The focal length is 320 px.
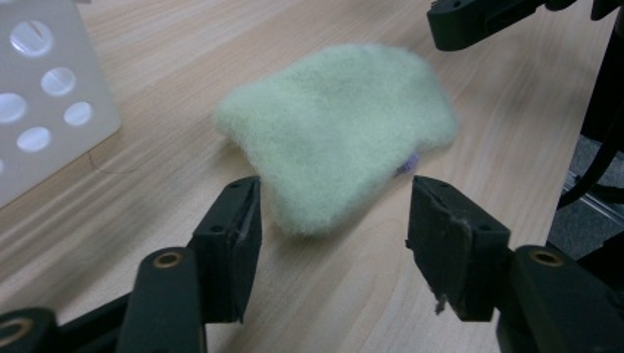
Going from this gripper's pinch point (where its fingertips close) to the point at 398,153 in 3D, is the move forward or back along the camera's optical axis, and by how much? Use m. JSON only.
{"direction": "forward", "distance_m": 0.023}

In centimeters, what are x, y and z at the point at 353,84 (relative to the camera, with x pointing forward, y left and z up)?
(13.8, -1.8, 4.0)

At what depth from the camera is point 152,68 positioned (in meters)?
0.15

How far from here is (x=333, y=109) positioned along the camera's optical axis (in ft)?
0.43

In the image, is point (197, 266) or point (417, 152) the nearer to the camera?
point (197, 266)

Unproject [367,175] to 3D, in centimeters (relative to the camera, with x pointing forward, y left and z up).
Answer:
(12.6, -2.2, 0.0)

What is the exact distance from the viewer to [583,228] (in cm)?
105.3

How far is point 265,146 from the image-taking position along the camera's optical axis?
11.1cm

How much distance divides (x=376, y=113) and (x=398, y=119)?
0.01m

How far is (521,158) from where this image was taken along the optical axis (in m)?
0.18

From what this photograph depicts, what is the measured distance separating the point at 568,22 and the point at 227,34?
28.4 cm

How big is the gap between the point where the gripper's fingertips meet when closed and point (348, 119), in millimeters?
37

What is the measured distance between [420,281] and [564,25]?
274 millimetres

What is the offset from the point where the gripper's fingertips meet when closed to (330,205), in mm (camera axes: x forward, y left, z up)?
(1, 3, -3)

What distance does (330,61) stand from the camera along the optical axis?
0.444ft

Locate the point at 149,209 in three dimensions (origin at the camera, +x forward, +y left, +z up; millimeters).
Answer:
(120, 61, -12)

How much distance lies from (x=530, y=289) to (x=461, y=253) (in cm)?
1.5

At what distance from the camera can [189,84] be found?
15.4cm

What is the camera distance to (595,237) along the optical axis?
1.04 metres

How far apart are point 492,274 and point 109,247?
0.12 metres

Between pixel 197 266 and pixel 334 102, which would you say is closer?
pixel 197 266

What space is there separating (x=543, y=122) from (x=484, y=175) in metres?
0.07

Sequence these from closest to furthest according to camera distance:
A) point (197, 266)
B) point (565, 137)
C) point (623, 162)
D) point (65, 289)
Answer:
point (197, 266) → point (65, 289) → point (565, 137) → point (623, 162)

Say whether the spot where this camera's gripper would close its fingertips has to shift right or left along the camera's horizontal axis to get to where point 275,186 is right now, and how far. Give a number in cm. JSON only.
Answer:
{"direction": "left", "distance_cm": 2.2}

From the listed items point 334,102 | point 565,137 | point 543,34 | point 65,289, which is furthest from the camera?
point 543,34

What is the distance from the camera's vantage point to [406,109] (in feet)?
0.49

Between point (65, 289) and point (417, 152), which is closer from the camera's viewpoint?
point (65, 289)
